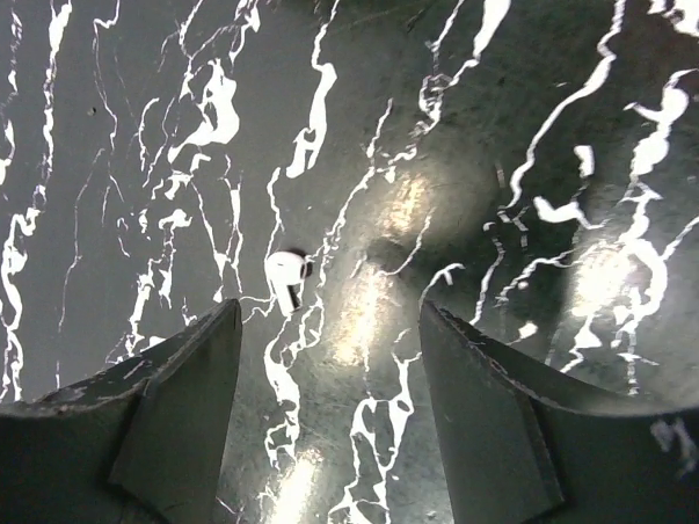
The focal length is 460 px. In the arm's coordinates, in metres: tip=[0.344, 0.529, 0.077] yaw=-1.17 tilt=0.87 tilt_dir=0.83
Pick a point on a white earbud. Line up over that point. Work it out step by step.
White earbud: at (285, 268)
Spot straight below the gripper: (387, 281)
Offset right in the image ≈ -0.050 m
Offset up in the image ≈ 0.004 m
Image right, in the arm's axes = (cos(yaw), sin(yaw)) = (cos(-1.17), sin(-1.17)) = (0.390, -0.921)
Image up, in the arm's axes = (-sin(yaw), cos(yaw)) = (0.921, 0.390)
Move = offset right × image right + offset up × image up = -0.050 × (0.390, -0.921) + 0.004 × (0.921, 0.390) = (-0.016, 0.048) m
New position = tip + move = (0.344, 0.529) + (-0.016, 0.048) = (0.328, 0.577) m
Distance to move = √((-0.016)² + 0.048²) = 0.051 m
Already lined up (within 0.02 m)? 0.051 ≥ 0.02, so no
